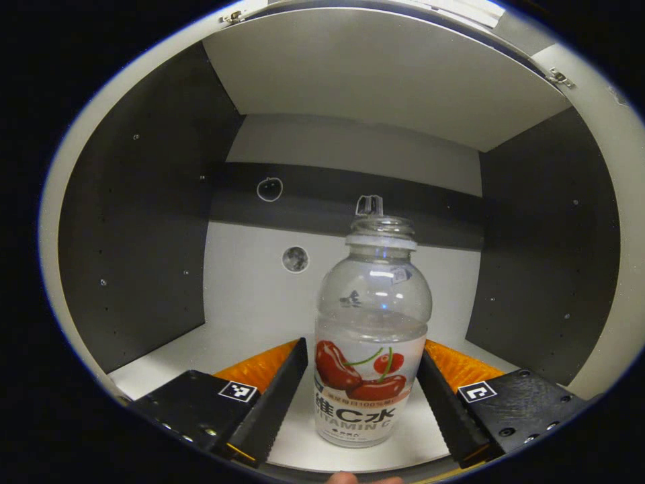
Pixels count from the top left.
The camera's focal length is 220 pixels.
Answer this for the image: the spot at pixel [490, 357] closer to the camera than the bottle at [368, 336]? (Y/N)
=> N
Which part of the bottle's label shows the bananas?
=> None; the label shows red cherries, not bananas.
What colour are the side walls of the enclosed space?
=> Dark grey or black
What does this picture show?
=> A wide-angle view of a clear plastic bottle with a fruit label standing between two gripper jaws, inside what looks like a cabinet with dark side panels.
